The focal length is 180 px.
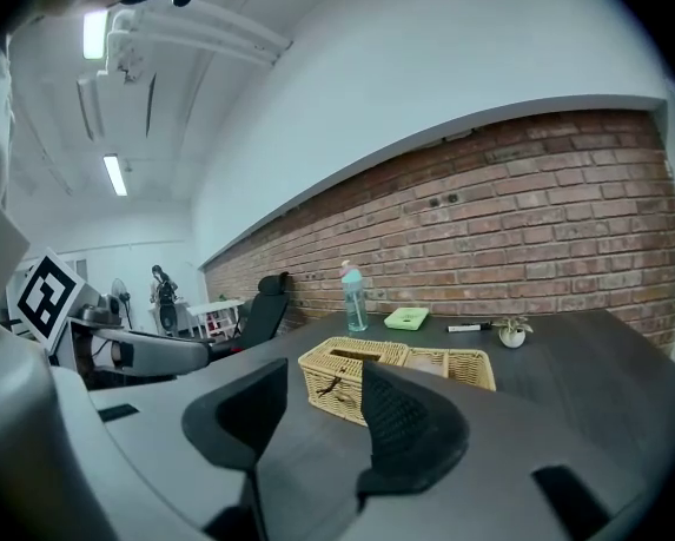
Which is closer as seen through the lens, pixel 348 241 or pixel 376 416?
pixel 376 416

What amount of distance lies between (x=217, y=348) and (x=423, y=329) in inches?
35.31

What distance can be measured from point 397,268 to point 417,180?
379 millimetres

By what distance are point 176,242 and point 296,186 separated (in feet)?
13.544

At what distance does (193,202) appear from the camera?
310.5 centimetres

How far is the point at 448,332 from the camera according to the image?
51.2 cm

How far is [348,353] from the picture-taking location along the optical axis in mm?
332

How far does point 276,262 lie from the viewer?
139.9 cm

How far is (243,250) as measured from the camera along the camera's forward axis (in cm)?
181.8

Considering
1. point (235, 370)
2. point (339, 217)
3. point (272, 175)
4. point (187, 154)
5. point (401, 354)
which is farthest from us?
point (187, 154)

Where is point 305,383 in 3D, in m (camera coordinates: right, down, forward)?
(-0.073, 0.269, 0.374)

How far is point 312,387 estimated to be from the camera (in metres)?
0.287

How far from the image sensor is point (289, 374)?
0.422 meters

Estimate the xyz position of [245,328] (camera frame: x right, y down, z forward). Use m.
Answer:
(-0.717, 0.452, 1.251)

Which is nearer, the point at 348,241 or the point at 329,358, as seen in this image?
the point at 329,358

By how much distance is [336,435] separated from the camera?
222mm

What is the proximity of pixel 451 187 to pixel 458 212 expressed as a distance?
0.099 metres

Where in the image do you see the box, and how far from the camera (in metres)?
(345,384), 0.245 metres
